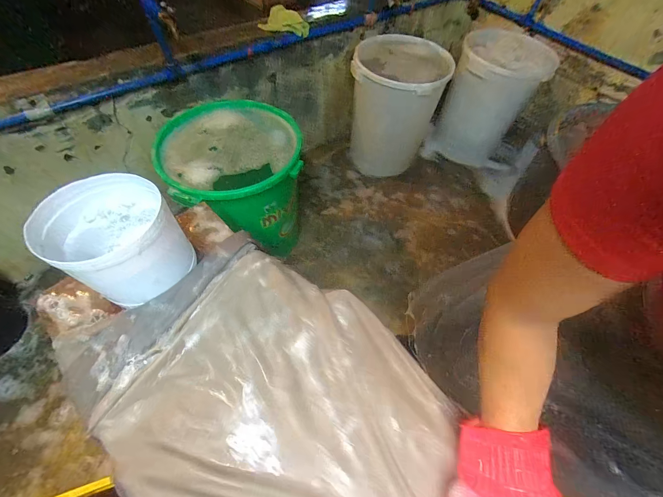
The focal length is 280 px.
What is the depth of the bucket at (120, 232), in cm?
42.7
